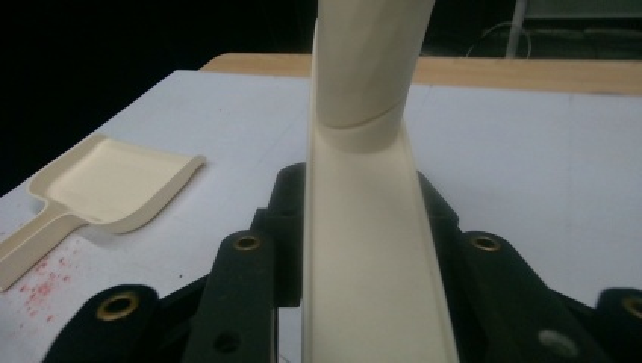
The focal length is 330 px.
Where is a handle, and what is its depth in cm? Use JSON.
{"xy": [28, 245], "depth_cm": 26.4}
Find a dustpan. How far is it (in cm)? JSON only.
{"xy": [105, 186], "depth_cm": 33.0}
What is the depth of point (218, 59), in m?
0.562
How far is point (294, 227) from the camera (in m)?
0.081
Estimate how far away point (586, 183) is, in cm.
21.8
